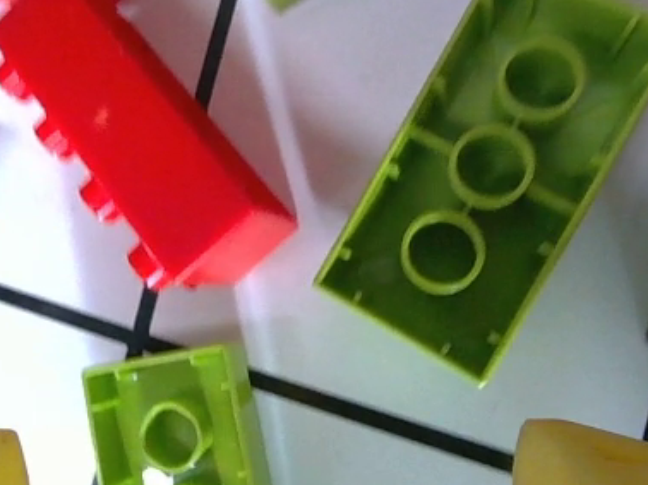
(1) To move the narrow lime brick @ column 184, row 480 away from the middle of the image, do I slide it left or right?
Solution: left
(2) If the image is covered over from the top downward, is the red brick @ column 132, row 129 hidden before the narrow lime brick @ column 184, row 480?
Solution: yes
(3) In image pixel coordinates, with x growing rightward, does the wider lime brick @ column 501, row 189 have a smaller x value than the red brick @ column 132, row 129?
Solution: no
(4) Would turning the camera to the right make the red brick @ column 132, row 129 drift toward the edge of the frame?
Solution: yes
(5) If the image is read out row by row starting from the top, is the narrow lime brick @ column 184, row 480 reached before the wider lime brick @ column 501, row 189?
Solution: no
(6) Suppose the picture is shown in a mirror. Does the narrow lime brick @ column 184, row 480 then appear on the left?
Solution: no
